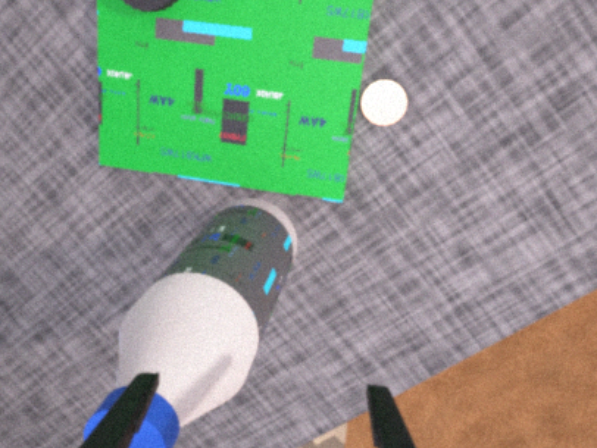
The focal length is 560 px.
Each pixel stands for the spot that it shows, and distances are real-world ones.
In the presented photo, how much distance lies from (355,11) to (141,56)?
0.411 ft

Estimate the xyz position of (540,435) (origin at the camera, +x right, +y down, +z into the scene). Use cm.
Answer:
(31.9, 27.9, 75.1)

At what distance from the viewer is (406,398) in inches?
40.28

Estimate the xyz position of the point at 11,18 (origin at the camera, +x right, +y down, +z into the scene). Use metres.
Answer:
(-0.176, -0.126, 0.341)

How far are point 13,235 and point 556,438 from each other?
68.2 cm

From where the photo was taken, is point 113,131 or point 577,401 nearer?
point 113,131

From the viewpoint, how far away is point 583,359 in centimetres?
81.4

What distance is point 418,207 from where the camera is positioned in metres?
0.342

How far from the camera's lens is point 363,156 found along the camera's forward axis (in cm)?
33.7

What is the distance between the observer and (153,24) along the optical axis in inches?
12.55

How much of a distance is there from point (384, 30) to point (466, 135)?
2.98 inches

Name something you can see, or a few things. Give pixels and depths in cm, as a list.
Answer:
- bottle (202, 325): 22.6 cm
- coin (384, 102): 32.2 cm
- book (240, 65): 31.9 cm

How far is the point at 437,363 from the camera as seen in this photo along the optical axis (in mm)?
377

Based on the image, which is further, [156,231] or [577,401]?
[577,401]

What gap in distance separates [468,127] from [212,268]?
0.168 metres

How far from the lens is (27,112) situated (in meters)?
0.361

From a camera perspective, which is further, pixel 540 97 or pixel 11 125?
pixel 11 125

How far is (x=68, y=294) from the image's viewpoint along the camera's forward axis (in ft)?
1.328
